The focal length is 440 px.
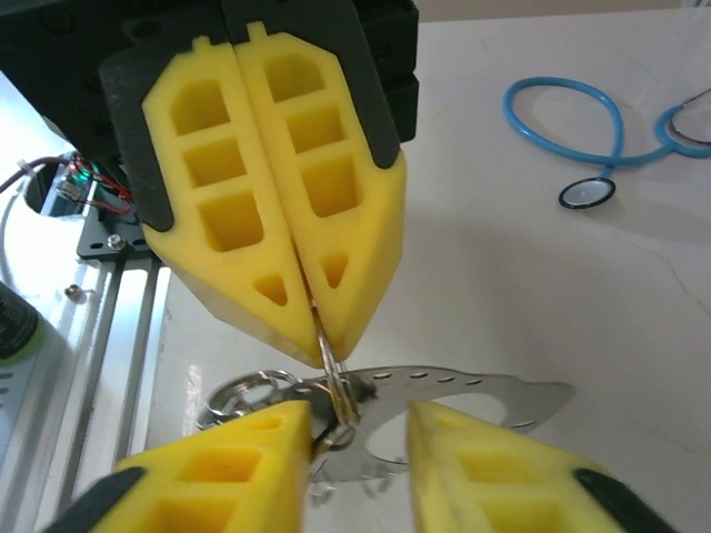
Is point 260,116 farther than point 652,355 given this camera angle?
No

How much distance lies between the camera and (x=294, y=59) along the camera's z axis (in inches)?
3.52

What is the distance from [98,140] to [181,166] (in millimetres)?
50

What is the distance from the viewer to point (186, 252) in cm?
8.1

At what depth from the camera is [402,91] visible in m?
0.138

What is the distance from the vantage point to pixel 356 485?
0.873 ft

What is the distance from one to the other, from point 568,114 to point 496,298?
10.07 inches

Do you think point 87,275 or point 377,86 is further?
point 87,275

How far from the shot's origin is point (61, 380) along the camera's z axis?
30.4 centimetres

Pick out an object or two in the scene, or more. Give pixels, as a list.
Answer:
- thin silvery wire keyring (331, 372)

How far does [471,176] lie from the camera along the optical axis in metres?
0.415

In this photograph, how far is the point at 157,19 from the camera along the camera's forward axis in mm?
96

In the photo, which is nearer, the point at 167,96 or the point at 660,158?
the point at 167,96

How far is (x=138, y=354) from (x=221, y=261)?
27.8cm

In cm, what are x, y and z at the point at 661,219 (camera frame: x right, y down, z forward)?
(27.4, -4.2, 38.4)

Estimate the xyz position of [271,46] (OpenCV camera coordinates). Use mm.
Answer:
(-17, -45, 89)

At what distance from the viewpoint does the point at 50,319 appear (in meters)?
0.330

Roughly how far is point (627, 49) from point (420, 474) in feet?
2.119
